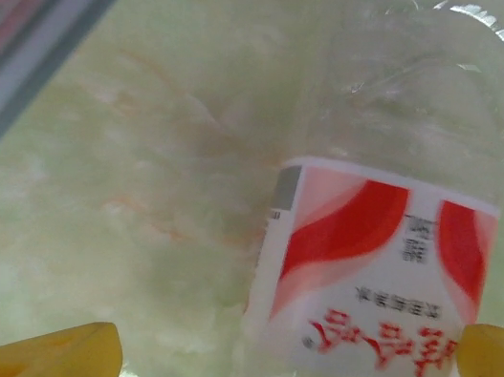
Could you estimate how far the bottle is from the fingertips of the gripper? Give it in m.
0.04

